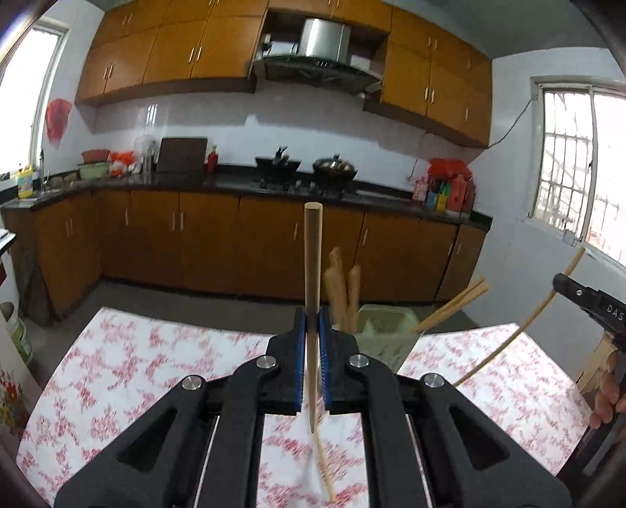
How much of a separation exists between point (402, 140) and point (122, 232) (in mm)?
2335

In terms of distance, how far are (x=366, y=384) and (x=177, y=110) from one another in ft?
7.23

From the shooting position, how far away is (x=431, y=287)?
5.854 feet

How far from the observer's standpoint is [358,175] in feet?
6.33

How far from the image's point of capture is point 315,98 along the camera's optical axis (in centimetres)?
164.6

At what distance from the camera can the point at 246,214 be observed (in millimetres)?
1365

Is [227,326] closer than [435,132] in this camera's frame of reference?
Yes

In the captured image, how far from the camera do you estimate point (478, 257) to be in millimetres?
1752

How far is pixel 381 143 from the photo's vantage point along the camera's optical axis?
72.93 inches

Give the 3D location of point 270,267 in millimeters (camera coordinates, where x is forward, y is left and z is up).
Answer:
(1517, 265, -83)

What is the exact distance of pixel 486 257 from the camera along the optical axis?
65.67 inches

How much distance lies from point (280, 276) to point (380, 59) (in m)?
1.79

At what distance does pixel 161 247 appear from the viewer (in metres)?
1.35

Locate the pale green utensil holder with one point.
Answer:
(385, 332)

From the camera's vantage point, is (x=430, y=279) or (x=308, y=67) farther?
(x=430, y=279)

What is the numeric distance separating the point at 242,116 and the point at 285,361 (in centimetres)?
198.4

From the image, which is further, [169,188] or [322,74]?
[322,74]

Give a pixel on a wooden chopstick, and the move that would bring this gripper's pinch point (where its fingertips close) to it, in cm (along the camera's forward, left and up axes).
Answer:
(313, 270), offset (-3.0, -0.1, 2.8)

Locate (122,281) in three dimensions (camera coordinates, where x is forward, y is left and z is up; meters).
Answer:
(1.437, 1.475, -0.211)
